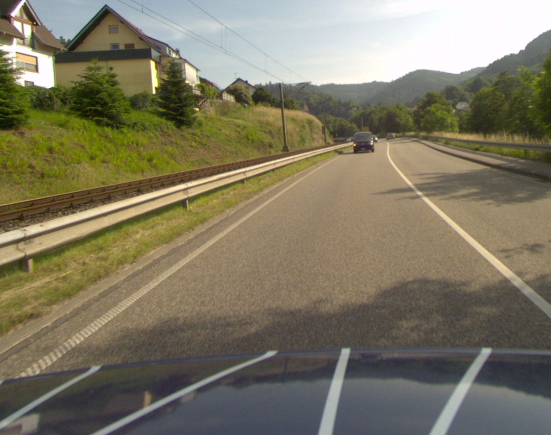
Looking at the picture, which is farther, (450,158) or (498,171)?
(450,158)

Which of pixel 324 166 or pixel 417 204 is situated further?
pixel 324 166

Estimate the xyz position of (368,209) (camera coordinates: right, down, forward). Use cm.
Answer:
(216, -16, 938)

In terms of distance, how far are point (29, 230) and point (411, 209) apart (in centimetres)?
731

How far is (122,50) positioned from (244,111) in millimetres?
16396

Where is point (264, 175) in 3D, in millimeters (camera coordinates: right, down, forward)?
(-277, -1485, 14617)

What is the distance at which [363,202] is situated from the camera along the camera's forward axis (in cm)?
1046

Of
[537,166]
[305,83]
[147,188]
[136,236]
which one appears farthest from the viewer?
[305,83]

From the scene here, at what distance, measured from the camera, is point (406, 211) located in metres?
8.92

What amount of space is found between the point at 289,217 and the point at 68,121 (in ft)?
61.5

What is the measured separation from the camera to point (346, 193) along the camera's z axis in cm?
1212

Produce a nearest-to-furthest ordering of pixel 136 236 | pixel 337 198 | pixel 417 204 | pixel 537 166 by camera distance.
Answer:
pixel 136 236 → pixel 417 204 → pixel 337 198 → pixel 537 166

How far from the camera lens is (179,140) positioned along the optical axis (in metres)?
31.7

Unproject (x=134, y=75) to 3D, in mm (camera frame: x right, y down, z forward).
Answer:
(-17087, -17735, 53105)

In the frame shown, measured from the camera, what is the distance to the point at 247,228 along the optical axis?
8.23 meters

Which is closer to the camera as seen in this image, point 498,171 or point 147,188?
point 147,188

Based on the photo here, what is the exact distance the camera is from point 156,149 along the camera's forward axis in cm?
2813

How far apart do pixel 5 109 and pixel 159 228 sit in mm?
15893

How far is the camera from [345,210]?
9.50 m

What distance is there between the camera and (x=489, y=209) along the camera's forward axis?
8.55 meters

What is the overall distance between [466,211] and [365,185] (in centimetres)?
527

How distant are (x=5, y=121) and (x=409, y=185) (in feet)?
56.3

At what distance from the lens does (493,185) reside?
40.0 feet
